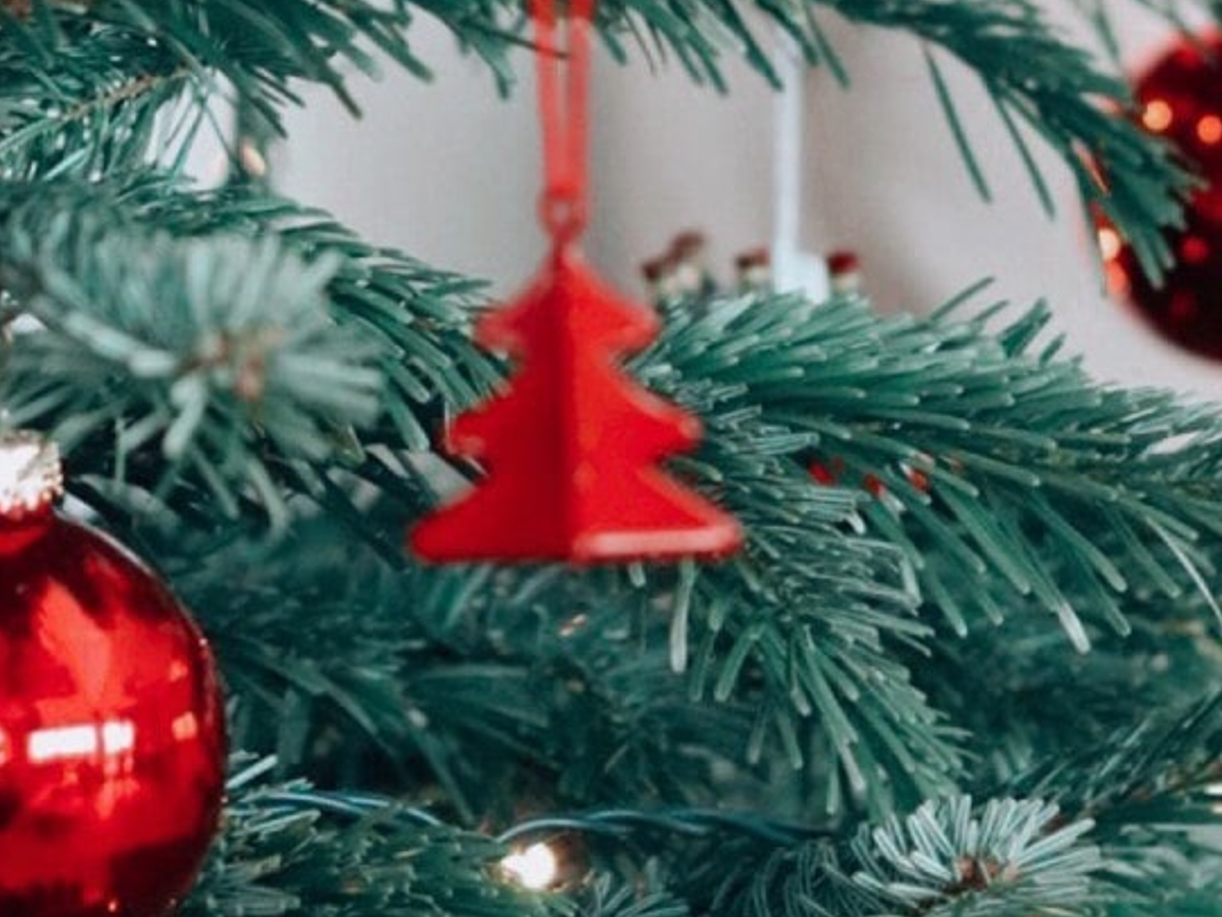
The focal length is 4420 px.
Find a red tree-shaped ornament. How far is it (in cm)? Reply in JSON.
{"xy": [572, 439], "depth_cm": 52.2}
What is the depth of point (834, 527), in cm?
61.7
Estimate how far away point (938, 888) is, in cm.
60.7
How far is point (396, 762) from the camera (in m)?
0.737
